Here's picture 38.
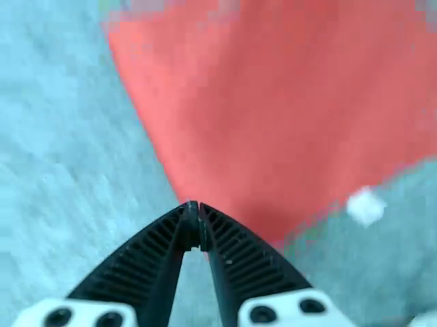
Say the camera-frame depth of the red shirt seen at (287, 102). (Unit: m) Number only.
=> 0.204
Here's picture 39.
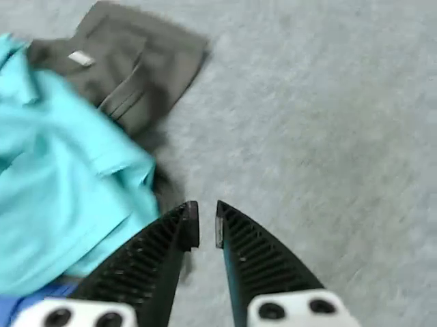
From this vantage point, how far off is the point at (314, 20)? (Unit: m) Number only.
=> 0.313
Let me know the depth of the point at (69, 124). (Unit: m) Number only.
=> 0.269
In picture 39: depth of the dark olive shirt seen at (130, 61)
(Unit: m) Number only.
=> 0.302
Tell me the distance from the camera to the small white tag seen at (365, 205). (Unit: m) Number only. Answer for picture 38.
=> 0.211
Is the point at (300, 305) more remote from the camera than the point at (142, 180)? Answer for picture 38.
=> No.
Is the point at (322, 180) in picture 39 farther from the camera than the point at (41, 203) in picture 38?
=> Yes.
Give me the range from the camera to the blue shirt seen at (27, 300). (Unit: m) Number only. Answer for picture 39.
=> 0.250
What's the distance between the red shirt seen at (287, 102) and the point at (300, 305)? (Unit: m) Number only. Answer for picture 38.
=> 0.151
